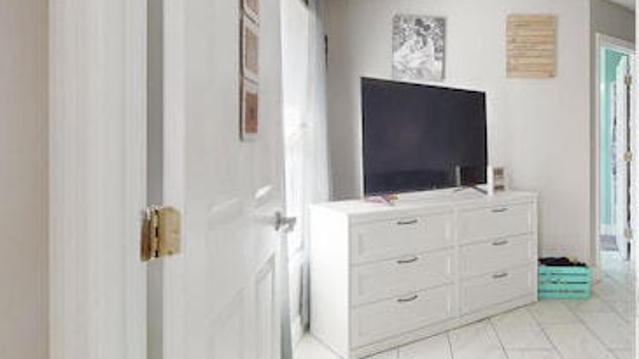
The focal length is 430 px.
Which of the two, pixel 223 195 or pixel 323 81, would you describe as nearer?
pixel 223 195

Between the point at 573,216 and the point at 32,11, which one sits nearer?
the point at 32,11

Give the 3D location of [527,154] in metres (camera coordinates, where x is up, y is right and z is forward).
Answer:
(0.21, 1.84, 3.45)

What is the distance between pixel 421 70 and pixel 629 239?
2967 millimetres

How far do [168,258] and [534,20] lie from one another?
3517 mm

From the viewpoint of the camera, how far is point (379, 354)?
2.67 m

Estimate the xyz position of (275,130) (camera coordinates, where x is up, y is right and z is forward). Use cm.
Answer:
(19, -14, 162)

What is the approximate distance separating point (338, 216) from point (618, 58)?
473 cm

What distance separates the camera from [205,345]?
105 centimetres

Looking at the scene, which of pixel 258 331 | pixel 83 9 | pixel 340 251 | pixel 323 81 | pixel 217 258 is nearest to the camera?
pixel 83 9

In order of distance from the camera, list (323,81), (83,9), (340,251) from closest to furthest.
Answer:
(83,9) → (340,251) → (323,81)

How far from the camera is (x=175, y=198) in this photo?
0.89 meters

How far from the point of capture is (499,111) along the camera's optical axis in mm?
3447

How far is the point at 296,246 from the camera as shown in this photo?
9.79 feet

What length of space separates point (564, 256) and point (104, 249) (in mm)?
3701

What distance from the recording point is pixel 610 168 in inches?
200

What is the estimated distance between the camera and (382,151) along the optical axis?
2.88m

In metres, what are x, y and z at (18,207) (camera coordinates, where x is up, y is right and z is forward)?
(-0.04, -0.44, 0.78)

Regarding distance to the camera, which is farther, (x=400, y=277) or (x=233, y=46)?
(x=400, y=277)

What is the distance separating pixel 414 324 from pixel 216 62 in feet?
7.38

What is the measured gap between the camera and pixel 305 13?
3.09 meters

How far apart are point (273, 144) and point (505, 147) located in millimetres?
2601

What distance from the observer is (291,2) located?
289cm
